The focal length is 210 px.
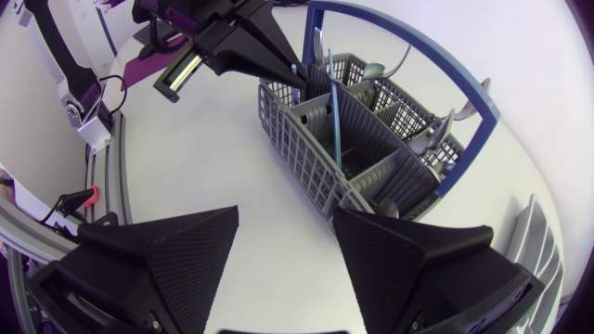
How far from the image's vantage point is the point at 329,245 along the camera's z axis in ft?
0.789

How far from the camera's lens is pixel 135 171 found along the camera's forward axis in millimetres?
305

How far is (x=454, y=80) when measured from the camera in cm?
9.8

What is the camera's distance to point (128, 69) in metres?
0.543

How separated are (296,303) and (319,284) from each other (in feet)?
0.119

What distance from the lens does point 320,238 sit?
0.246 meters

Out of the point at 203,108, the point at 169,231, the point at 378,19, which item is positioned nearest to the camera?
the point at 169,231

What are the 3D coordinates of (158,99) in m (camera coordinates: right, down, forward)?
(-0.308, -0.134, 0.418)

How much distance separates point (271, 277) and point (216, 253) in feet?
0.555

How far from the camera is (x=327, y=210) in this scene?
0.213 meters

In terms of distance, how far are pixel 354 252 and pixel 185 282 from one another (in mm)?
68

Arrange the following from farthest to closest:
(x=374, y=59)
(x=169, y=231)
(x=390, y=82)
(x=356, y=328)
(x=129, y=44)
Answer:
(x=129, y=44) > (x=374, y=59) > (x=390, y=82) > (x=356, y=328) > (x=169, y=231)

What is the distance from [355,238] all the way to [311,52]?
0.221m

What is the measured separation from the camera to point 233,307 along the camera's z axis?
196 millimetres

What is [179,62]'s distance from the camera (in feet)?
0.459

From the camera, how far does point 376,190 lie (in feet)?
0.657

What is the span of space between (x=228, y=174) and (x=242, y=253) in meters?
0.117

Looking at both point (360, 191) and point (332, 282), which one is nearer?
point (360, 191)

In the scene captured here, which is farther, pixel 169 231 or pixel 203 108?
pixel 203 108

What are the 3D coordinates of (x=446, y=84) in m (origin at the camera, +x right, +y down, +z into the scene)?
(0.449, -0.203, 0.448)

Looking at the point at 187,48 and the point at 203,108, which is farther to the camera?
the point at 203,108

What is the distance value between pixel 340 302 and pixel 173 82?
28.0 centimetres

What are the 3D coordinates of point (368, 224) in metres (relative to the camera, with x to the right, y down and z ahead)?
(0.030, 0.026, 0.074)
